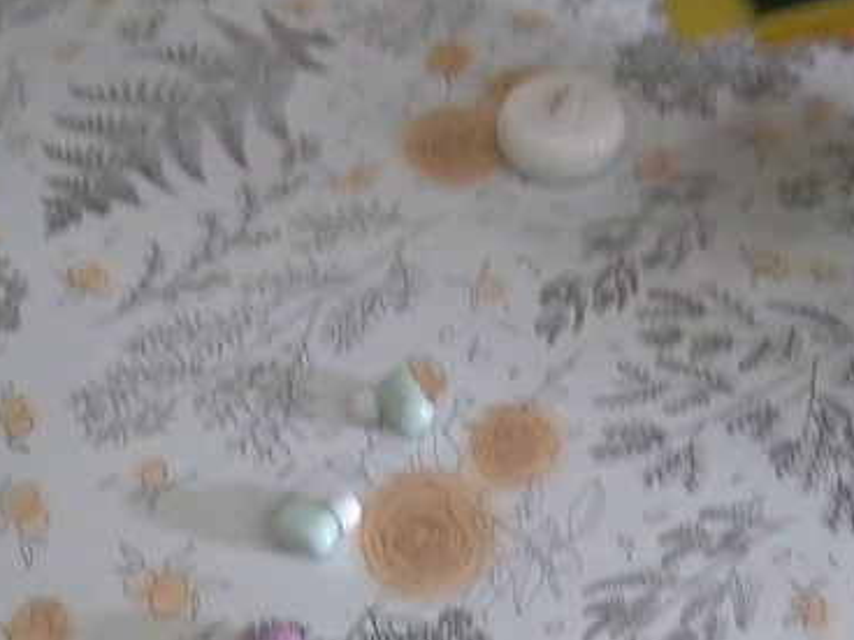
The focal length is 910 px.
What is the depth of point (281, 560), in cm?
27.0
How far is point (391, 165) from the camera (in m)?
0.359
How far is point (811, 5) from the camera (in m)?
0.228
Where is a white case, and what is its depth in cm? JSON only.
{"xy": [562, 124], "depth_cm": 33.8}
